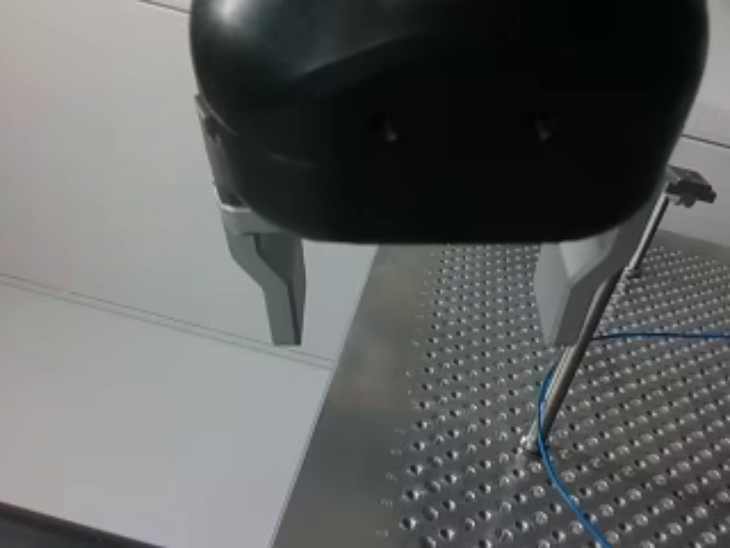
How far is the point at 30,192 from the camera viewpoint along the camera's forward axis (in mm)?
1507

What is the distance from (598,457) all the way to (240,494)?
905 millimetres

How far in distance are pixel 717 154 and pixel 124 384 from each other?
1.20 meters

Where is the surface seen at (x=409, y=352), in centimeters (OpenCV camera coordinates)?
(3.2, 5.6, 49.2)

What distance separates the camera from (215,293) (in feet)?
5.06

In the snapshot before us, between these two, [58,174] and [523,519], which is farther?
[58,174]

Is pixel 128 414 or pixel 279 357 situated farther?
pixel 279 357

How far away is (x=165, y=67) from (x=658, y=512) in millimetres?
1198

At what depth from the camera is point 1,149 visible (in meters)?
1.47

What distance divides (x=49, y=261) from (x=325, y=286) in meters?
0.64

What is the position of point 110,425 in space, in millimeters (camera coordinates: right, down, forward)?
(-475, 284, 1296)

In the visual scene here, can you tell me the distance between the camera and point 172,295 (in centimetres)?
156.5

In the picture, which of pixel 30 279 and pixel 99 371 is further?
pixel 30 279

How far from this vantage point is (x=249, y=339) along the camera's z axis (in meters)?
1.58

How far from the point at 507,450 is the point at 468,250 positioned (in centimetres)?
28.7

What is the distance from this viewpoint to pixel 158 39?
130.6 centimetres

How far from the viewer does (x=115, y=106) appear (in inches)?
54.41

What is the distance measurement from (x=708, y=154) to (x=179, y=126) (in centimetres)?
98.2

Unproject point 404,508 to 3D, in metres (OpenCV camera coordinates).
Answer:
(0.021, 0.123, 0.361)

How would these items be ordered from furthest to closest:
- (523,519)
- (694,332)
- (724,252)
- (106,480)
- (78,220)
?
1. (78,220)
2. (106,480)
3. (724,252)
4. (694,332)
5. (523,519)

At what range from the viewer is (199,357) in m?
1.53

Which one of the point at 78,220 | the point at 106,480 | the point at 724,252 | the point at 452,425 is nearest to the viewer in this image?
the point at 452,425

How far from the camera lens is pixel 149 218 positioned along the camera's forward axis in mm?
1484
